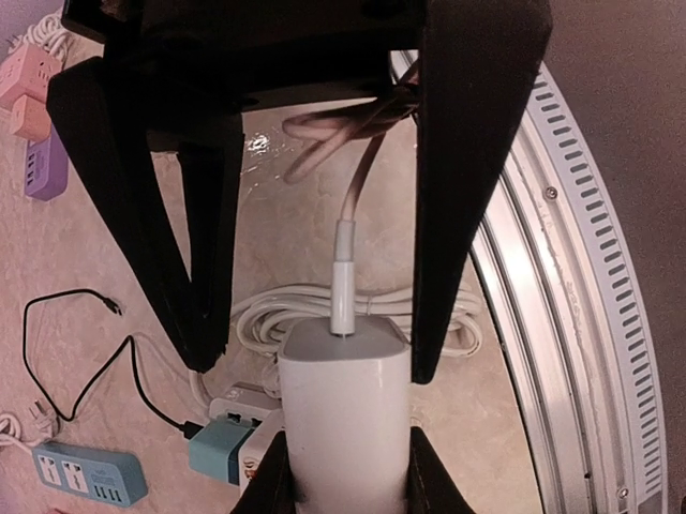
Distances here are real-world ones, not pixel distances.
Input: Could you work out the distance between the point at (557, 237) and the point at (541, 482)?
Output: 201 millimeters
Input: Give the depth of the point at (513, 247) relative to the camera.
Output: 263 millimeters
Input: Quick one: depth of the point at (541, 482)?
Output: 244 millimeters
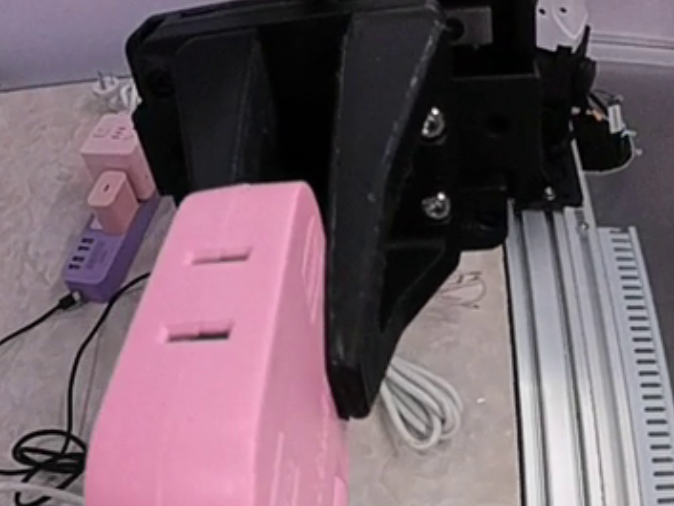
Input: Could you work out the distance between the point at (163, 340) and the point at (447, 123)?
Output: 88 millimeters
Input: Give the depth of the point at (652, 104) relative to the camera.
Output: 713 millimeters
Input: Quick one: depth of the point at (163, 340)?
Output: 72 millimeters
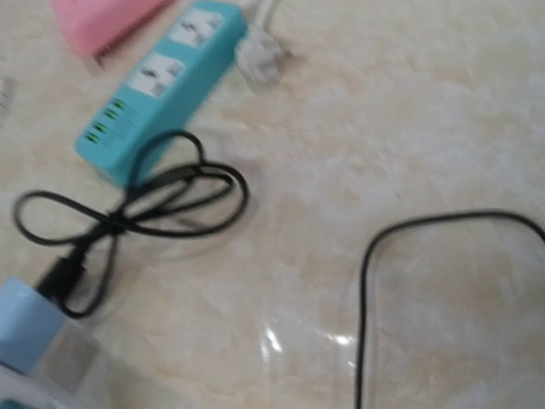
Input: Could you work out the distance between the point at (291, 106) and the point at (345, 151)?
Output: 55 millimeters
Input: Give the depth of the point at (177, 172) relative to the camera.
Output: 298 millimeters
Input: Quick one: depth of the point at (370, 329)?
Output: 252 millimeters
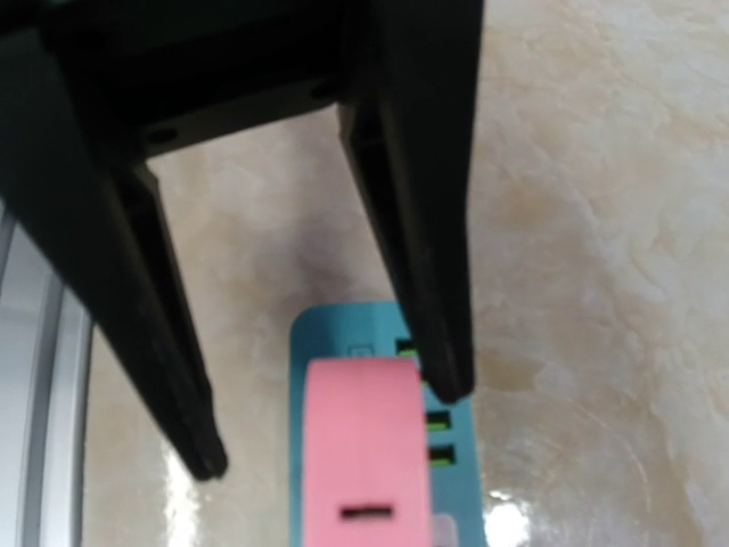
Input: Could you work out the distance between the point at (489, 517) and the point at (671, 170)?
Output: 168 millimeters
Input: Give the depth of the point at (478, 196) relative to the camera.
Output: 226 millimeters
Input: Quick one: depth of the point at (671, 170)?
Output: 233 millimeters
